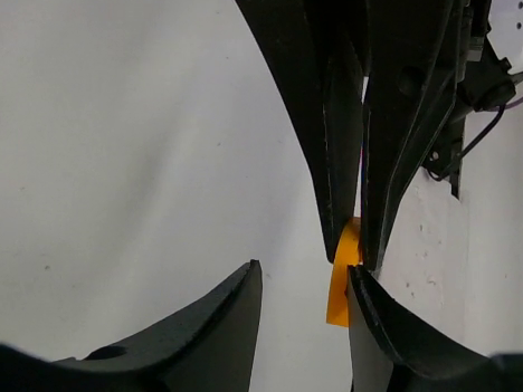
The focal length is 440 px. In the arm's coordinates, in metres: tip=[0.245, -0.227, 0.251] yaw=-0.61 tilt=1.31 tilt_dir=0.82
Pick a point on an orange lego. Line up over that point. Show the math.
Orange lego: at (343, 276)
Where the gripper would land: (167, 344)
Gap right in the picture ≈ 0.014 m
Gap up in the picture ≈ 0.000 m
Picture right, in the arm's axes = (cos(yaw), sin(yaw)) = (cos(-0.61), sin(-0.61)) = (0.820, -0.573)
Picture up, in the arm's axes = (-sin(yaw), cos(yaw)) = (0.573, 0.820)
Move = gap right · picture right + gap up · picture up = 0.014 · (0.820, -0.573) + 0.000 · (0.573, 0.820) = (0.011, -0.008) m
Goal = tip + move = (0.245, -0.227) + (0.011, -0.008) = (0.256, -0.235) m
Distance to move = √(0.011² + (-0.008)²) = 0.014 m
Lined up before the move (within 0.02 m)? 0.014 < 0.02, so yes
